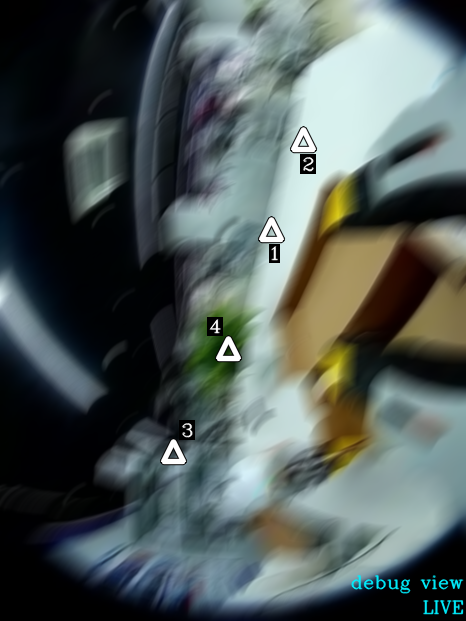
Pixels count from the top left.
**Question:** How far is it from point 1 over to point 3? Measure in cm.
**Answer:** It's about 227.7 cm.

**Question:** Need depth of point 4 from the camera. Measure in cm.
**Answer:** It's about 71.6 cm away.

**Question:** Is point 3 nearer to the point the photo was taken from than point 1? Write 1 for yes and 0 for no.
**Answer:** 0

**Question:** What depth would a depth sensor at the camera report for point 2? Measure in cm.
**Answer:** I'd say 54.5 cm.

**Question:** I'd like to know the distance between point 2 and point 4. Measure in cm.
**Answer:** It's about 80.9 cm.

